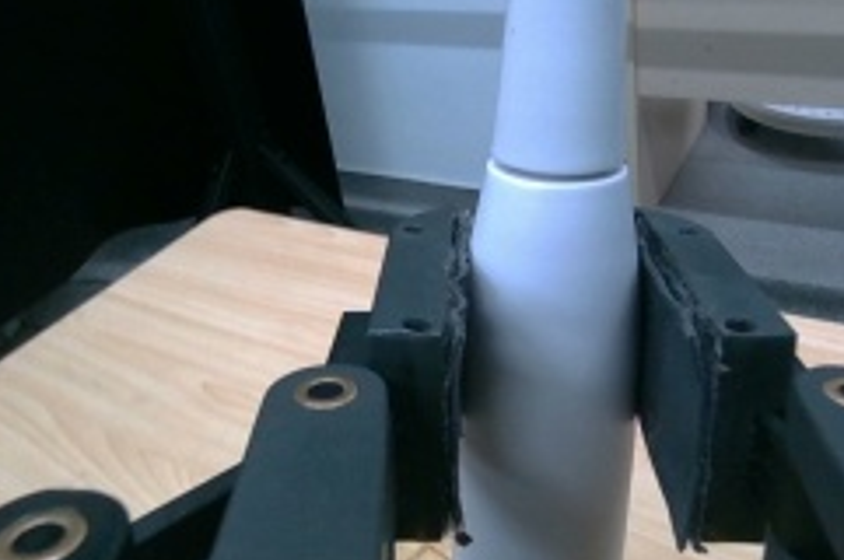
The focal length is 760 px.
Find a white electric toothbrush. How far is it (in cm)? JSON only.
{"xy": [548, 379], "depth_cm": 9.1}
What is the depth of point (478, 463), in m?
0.10
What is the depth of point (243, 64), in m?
1.52
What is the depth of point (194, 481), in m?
0.40
